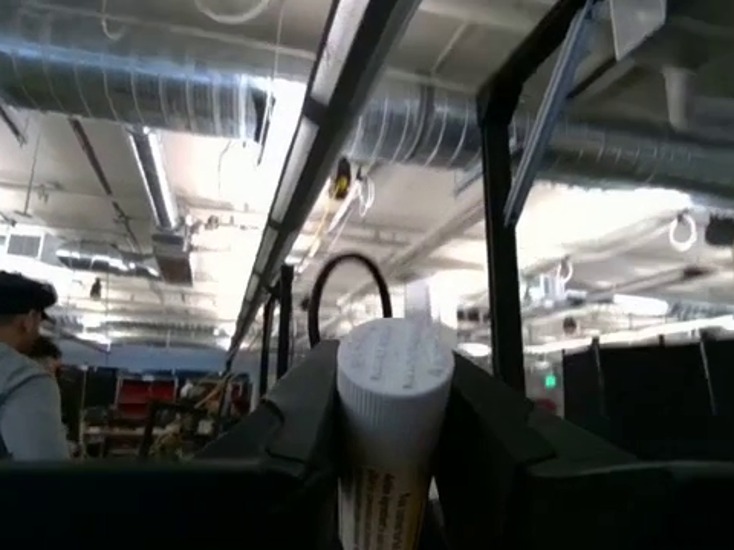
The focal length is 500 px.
Q: For this image, determine the depth of the point at [367, 237]. Measure in m. Answer in a sentence.
A: In this image, the depth of the point at [367, 237] is roughly 4.53 m.
Q: Does the point at [502, 353] appear closer to the camera than the point at [38, 498] in this picture? (yes/no)
A: no
Q: The point at [95, 229] and the point at [483, 25]: which is further from the camera? Answer in a sentence.
A: Looking at the point at [95, 229] and the point at [483, 25], the one further back is the point at [95, 229].
Q: Order the point at [94, 193] and the point at [575, 402] by distance to the camera: which is closest? Answer in a sentence.
A: Out of the point at [94, 193] and the point at [575, 402], closest to the camera is the point at [575, 402].
